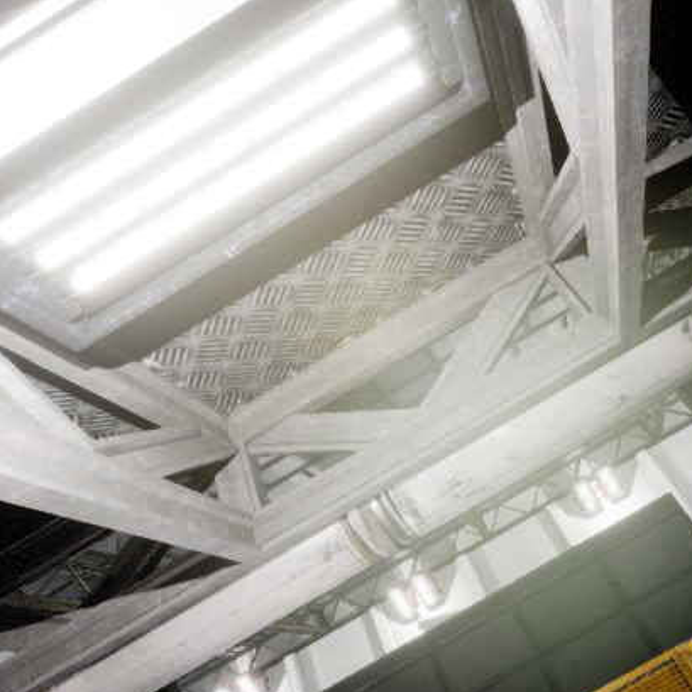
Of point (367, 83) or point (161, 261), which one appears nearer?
point (367, 83)

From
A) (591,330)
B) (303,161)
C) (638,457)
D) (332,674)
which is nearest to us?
(303,161)

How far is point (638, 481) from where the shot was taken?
63.5ft

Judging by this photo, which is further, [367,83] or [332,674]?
[332,674]

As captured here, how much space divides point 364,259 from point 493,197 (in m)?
0.69

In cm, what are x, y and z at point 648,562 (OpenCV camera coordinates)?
(605, 433, 1008)

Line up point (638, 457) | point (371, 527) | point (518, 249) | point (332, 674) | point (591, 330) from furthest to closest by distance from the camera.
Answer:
point (332, 674) > point (638, 457) > point (518, 249) > point (371, 527) > point (591, 330)

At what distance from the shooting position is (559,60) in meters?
1.56

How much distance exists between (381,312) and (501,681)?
34.4 feet

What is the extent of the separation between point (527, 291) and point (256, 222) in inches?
58.4

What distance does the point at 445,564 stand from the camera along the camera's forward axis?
21.2 m

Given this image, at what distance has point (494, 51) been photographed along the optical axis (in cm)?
194

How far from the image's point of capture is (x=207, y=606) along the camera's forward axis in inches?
109

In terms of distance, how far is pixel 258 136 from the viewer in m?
1.60

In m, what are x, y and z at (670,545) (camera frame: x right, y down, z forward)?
(6.50, 4.00, 10.04)

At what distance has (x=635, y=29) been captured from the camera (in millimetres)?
1183

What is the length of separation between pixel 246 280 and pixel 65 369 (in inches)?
30.0

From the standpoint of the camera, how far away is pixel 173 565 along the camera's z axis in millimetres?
2758

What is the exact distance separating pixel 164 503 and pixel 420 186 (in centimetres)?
167

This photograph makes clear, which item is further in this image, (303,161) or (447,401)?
(447,401)

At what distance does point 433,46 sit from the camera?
1.56m

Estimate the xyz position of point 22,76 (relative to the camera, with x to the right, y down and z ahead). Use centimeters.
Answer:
(-50, -43, 94)

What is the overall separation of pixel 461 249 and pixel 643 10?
5.20 feet
